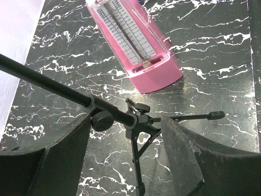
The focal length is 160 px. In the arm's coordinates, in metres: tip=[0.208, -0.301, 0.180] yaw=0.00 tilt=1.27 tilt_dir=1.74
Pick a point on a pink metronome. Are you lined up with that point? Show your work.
Pink metronome: at (134, 45)
Spot straight below the gripper: (169, 137)
Error right in the image ≈ -0.012 m
Error up in the image ≈ 0.122 m
Image right, in the arm's axes = (cos(yaw), sin(yaw)) = (cos(0.00), sin(0.00)) = (1.000, 0.000)
Image up, in the arm's axes = (-sin(yaw), cos(yaw)) = (0.000, 1.000)
Move = error right * image right + error up * image up = -0.012 * (1.000, 0.000) + 0.122 * (0.000, 1.000) = (-0.012, 0.122) m
Target = tip + move = (0.208, -0.301) + (-0.012, 0.122) = (0.196, -0.179) m
Distance to move = sqrt((-0.012)^2 + 0.122^2) = 0.123 m
Lined up (within 0.02 m)? 0.123 >= 0.02, so no
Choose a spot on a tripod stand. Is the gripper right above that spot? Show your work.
Tripod stand: at (48, 84)
Spot straight below the gripper: (169, 137)
Error right in the image ≈ -0.044 m
Error up in the image ≈ 0.022 m
Image right, in the arm's axes = (cos(yaw), sin(yaw)) = (cos(0.00), sin(0.00)) = (1.000, 0.000)
Image up, in the arm's axes = (-sin(yaw), cos(yaw)) = (0.000, 1.000)
Move = error right * image right + error up * image up = -0.044 * (1.000, 0.000) + 0.022 * (0.000, 1.000) = (-0.044, 0.022) m
Target = tip + move = (0.208, -0.301) + (-0.044, 0.022) = (0.164, -0.279) m
Distance to move = sqrt((-0.044)^2 + 0.022^2) = 0.049 m
Lined up (within 0.02 m)? 0.049 >= 0.02, so no
